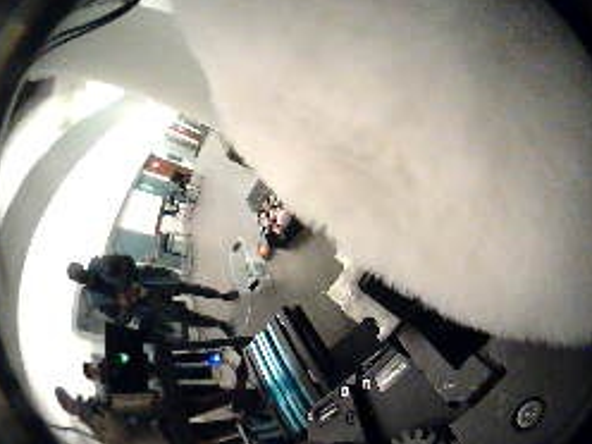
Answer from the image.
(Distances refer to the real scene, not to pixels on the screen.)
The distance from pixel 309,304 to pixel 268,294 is 0.48 metres.
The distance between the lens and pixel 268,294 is 1.51 metres.
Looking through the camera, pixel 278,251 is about 1.56 metres away.
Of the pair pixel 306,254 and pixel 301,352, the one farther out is pixel 306,254.
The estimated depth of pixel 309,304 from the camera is 1.17 metres.
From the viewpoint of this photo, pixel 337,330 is 0.97 metres away.
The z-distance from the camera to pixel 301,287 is 1.26 metres.
